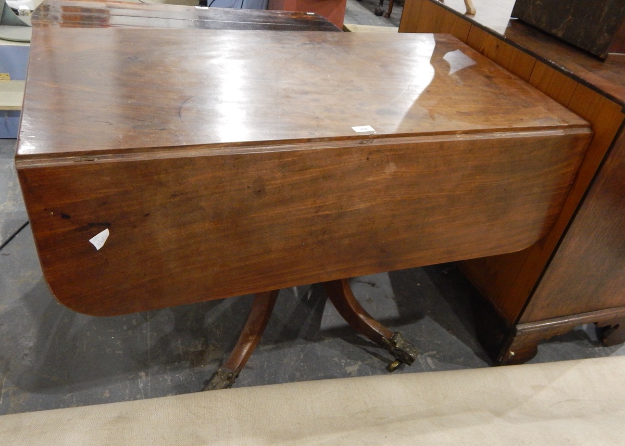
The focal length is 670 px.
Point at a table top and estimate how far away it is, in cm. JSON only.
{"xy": [262, 92], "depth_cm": 123.3}
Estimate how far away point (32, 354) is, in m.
1.605
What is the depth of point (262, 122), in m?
1.132
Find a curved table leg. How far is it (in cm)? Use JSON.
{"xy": [244, 341], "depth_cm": 158.9}
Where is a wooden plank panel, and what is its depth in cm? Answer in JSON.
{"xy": [285, 212], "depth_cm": 115.0}
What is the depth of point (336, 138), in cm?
111.8
